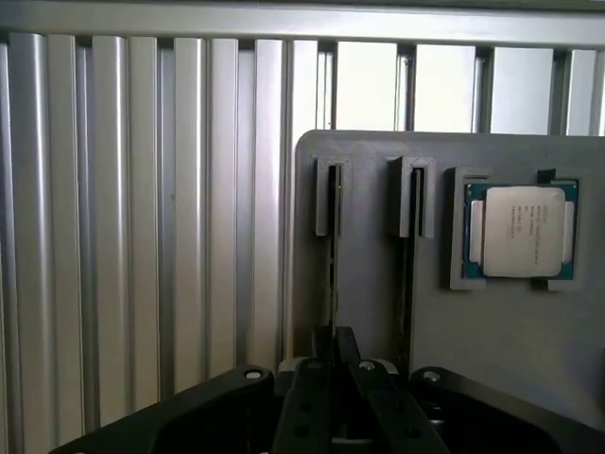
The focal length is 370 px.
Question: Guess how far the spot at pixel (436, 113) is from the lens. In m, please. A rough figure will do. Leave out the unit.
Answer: 0.19

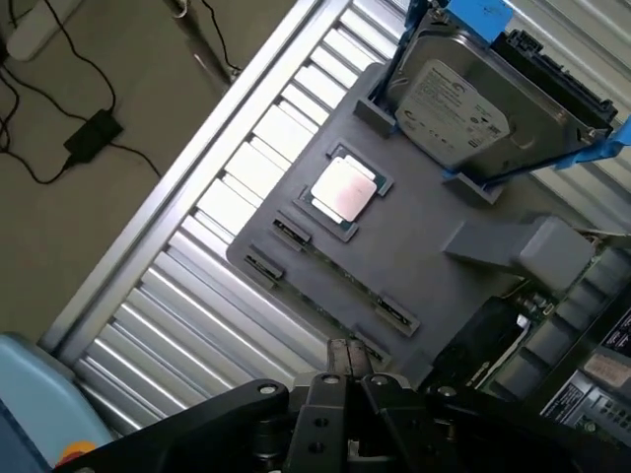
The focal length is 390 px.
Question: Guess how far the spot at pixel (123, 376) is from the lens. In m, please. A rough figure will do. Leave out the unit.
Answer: 0.34

